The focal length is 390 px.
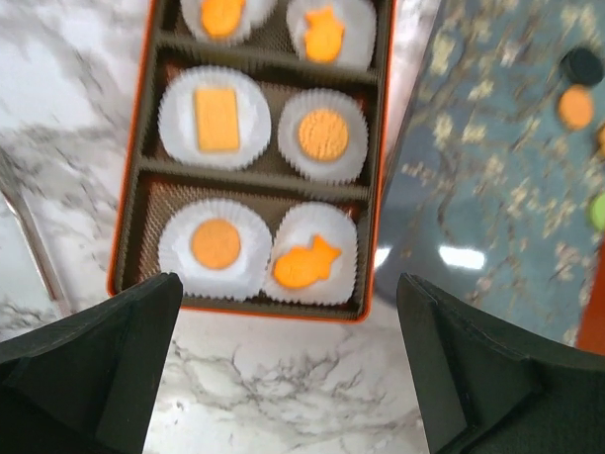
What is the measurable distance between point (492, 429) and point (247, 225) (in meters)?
0.280

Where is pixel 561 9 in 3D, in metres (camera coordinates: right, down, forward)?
(0.285, -0.238, 0.423)

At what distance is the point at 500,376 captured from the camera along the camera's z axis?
0.238 ft

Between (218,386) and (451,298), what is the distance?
10.84 inches

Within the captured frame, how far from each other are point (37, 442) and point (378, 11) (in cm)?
39.3

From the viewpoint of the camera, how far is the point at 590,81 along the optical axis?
40.7 cm

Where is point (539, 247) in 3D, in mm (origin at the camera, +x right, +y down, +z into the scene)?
(241, 21, 389)

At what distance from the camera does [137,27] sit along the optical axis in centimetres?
35.5

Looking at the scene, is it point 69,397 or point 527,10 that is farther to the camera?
point 527,10

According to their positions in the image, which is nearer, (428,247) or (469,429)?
(469,429)

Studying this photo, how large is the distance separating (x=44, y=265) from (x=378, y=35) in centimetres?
35.6

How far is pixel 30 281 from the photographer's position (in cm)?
32.0

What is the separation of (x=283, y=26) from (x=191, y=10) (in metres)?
0.081

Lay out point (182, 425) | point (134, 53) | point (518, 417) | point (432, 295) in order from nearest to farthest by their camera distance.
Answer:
point (518, 417), point (432, 295), point (182, 425), point (134, 53)

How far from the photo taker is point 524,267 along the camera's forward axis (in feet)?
1.262

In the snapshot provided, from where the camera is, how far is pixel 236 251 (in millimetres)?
338

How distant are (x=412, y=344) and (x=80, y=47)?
14.77 inches

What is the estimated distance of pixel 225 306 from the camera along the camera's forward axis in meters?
0.296

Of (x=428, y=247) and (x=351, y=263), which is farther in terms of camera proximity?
(x=428, y=247)

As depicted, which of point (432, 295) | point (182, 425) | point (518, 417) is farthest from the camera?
point (182, 425)

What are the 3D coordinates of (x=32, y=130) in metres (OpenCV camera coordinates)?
(-0.232, -0.083, 0.332)

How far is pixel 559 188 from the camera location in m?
0.399

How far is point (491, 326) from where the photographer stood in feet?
0.299
